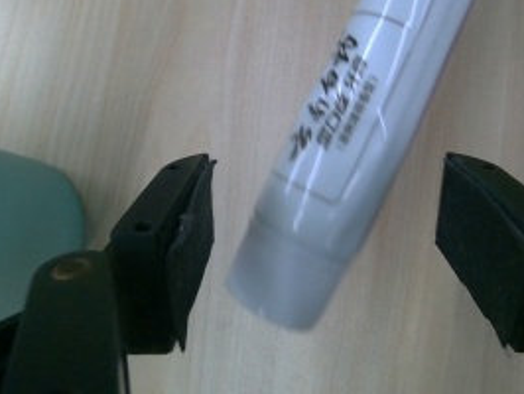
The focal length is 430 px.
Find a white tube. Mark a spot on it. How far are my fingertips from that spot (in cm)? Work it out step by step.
Where the fingertips would meet: pixel (322, 186), depth ≈ 11.4 cm
White tube: pixel (329, 180), depth ≈ 10.7 cm
Forward = object depth − fingertip depth = 10.7 − 11.4 = -0.7 cm
Right of the fingertips ≈ 0.1 cm
Down from the fingertips ≈ -0.2 cm
Total distance = √(forward² + right² + down²) = √((-0.7)² + 0.1² + (-0.2)²) = 0.7 cm
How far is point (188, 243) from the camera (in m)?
0.082
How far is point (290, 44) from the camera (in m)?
0.196
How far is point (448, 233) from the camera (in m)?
0.101
